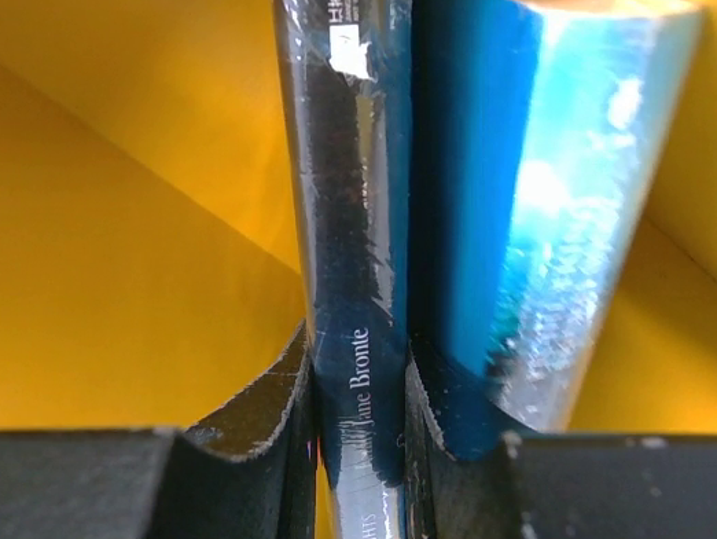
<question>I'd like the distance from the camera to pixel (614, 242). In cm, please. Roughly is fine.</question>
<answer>9 cm.</answer>
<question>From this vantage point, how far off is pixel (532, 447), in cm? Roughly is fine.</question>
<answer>3 cm.</answer>
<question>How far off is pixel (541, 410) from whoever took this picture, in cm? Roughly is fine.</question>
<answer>11 cm.</answer>
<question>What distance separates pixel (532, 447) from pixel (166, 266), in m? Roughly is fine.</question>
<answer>0.22 m.</answer>
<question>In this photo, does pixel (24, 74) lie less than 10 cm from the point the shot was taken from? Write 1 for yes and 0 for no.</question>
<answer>0</answer>
